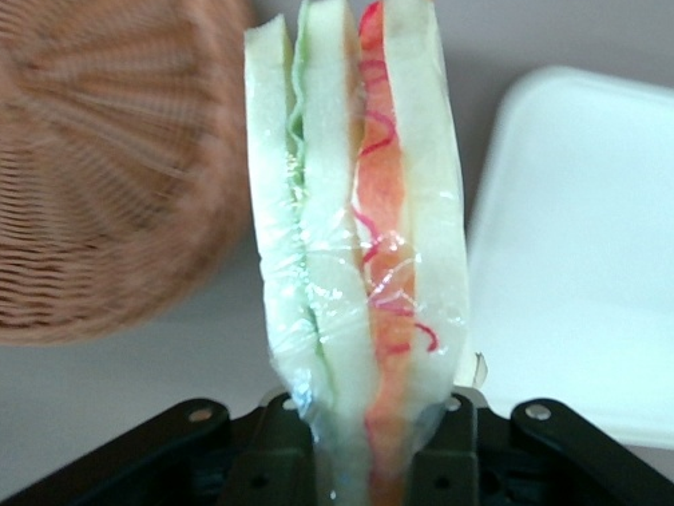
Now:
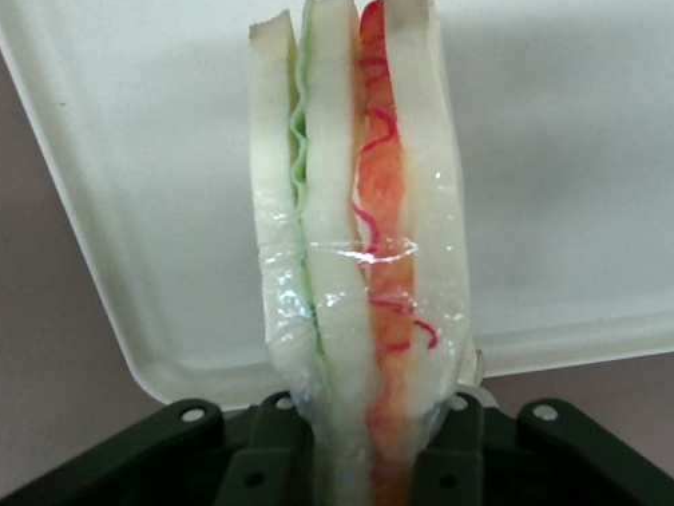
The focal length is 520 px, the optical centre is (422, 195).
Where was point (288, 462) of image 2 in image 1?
on the gripper
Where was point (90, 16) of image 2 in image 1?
[529, 180]
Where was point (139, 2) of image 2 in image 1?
[559, 180]
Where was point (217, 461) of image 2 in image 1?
on the gripper
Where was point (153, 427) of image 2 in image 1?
on the gripper
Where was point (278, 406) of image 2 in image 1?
on the gripper
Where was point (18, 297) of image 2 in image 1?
hidden
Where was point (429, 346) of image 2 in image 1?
moved
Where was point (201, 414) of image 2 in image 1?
on the gripper
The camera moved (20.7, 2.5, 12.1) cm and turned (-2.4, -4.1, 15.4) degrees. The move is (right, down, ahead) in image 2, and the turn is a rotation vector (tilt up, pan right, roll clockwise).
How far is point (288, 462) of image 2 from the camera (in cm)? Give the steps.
Same point in image 1: it moves with the camera, so can't triangulate
Depth ≈ 9.1 cm
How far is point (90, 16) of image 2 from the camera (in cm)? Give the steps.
Same point in image 1: (529, 180)
Lens distortion: small
Corrected for the turn = (529, 180) rotated by (2.4, 4.1, -15.4) degrees = (557, 124)
Parallax in x = 557 - 90 = 467 px
Pixels from centre = 557 - 422 = 135 px
Depth = (focal length × move right - pixels from centre × move ahead) / parallax = (520 × 20.7 - 135 × 12.1) / 467 = (10764 - 1633.5) / 467 = 9130.5 / 467 = 19.6 cm
